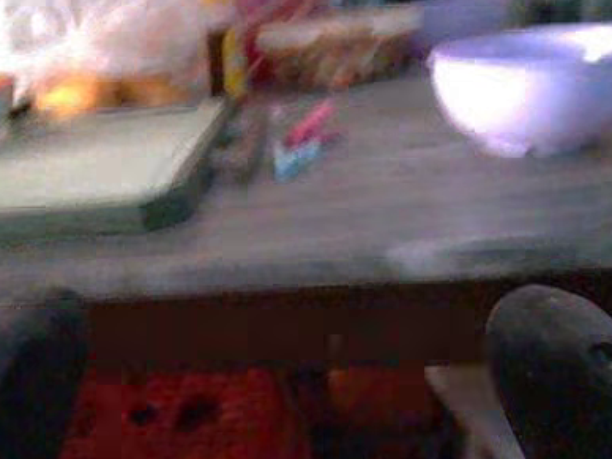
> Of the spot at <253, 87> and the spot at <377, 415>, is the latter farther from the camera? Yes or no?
yes
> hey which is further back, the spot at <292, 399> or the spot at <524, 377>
the spot at <292, 399>
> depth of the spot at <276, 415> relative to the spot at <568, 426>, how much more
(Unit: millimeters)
530 mm
